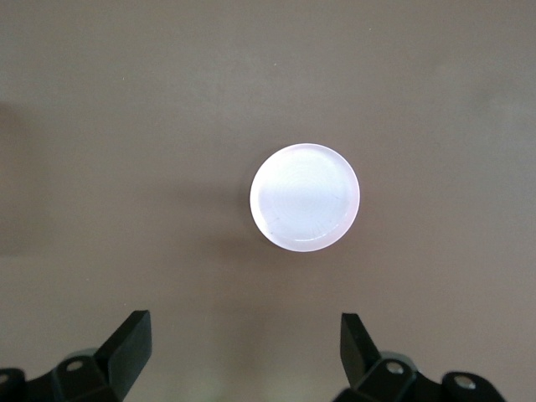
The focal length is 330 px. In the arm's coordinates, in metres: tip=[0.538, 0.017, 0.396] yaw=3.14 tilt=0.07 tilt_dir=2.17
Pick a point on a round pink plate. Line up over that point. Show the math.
Round pink plate: at (305, 198)
Going straight down, the gripper lands at: (251, 197)
Offset right in the picture ≈ 0.092 m
Offset up in the picture ≈ -0.005 m
Picture right, in the arm's axes = (cos(yaw), sin(yaw)) = (cos(3.14), sin(3.14)) = (-1.000, 0.002)
Picture up, in the arm's axes = (-sin(yaw), cos(yaw)) = (-0.002, -1.000)
Move = offset right * picture right + offset up * picture up = 0.092 * (-1.000, 0.002) + (-0.005) * (-0.002, -1.000) = (-0.092, 0.005) m
Target = tip + move = (0.538, 0.017) + (-0.092, 0.005) = (0.446, 0.022) m
Distance to move = sqrt((-0.092)^2 + 0.005^2) = 0.092 m
Lined up before the move (within 0.02 m)? 0.092 >= 0.02, so no
